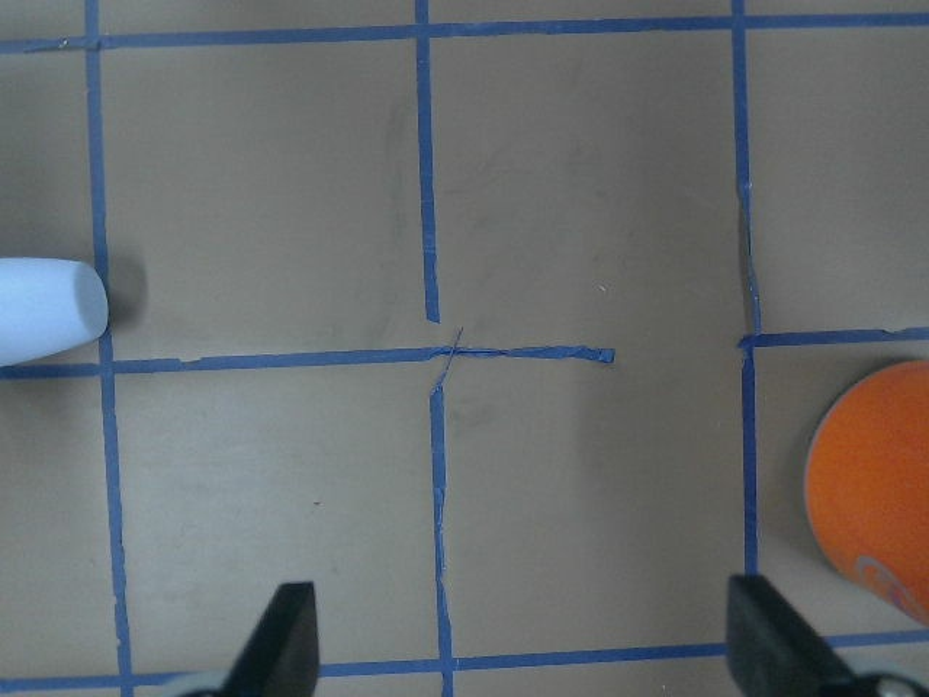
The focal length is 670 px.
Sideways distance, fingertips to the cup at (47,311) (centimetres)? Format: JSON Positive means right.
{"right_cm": -28.9}

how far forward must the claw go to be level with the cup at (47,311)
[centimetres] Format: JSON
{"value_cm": 28.3}

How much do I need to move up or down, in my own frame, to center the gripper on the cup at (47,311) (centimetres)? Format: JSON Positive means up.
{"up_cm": 5.4}

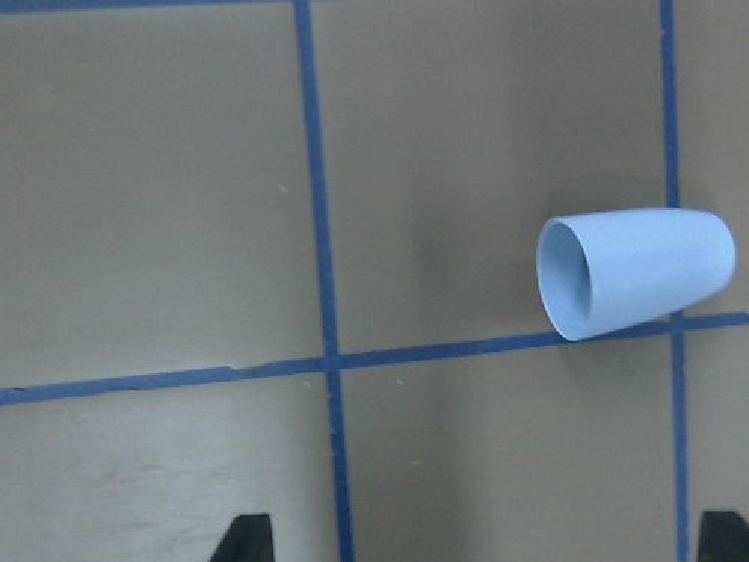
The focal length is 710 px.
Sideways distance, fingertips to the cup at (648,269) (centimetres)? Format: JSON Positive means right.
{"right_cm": 10.8}

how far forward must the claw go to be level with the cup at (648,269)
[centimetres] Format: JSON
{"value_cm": 27.0}

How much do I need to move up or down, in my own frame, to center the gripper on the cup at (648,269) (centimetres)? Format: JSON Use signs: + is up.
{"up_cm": 3.7}

